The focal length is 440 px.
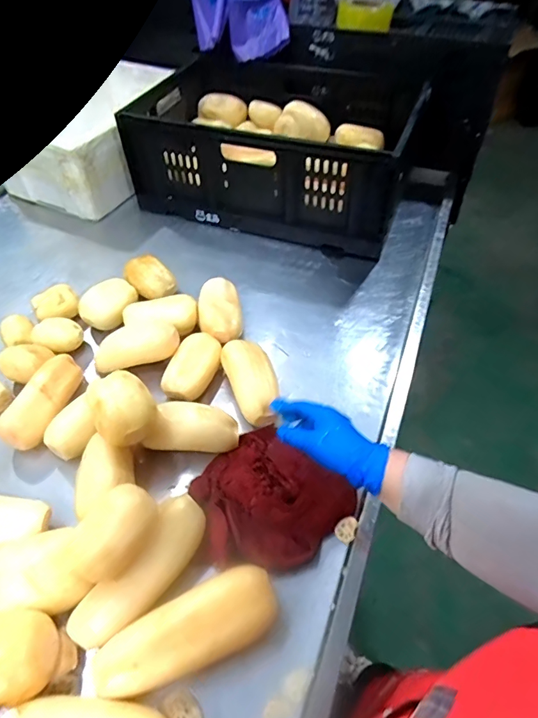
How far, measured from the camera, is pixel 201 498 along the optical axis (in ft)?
1.907

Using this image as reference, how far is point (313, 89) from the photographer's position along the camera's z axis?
1.132m

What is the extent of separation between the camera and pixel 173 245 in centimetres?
100.8

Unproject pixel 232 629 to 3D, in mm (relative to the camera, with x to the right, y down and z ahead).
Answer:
(-38, 280, 454)

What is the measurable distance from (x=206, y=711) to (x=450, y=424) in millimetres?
1378

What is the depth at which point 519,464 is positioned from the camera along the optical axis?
159.0 cm

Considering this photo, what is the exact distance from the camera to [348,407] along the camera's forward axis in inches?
27.75

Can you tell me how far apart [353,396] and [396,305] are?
0.780 ft

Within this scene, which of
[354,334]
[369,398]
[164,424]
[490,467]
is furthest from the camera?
[490,467]

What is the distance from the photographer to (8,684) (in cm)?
41.9

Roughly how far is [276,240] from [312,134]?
10.64 inches

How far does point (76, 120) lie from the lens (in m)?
1.347

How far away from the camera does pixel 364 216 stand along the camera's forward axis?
892mm

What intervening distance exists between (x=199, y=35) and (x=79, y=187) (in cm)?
53.4

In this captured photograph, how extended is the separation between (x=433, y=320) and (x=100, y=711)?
1.692 m

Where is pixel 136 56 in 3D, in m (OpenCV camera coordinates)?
(-0.376, -0.857, 1.244)

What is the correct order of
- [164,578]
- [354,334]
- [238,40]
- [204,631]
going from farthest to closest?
[238,40] → [354,334] → [164,578] → [204,631]

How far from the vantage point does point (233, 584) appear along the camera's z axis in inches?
18.96

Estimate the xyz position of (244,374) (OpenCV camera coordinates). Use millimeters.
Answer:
(-38, 24, 676)

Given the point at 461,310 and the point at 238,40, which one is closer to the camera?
the point at 238,40

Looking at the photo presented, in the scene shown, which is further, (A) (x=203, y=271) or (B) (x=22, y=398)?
(A) (x=203, y=271)

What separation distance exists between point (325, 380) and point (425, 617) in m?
0.962

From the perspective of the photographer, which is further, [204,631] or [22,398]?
[22,398]
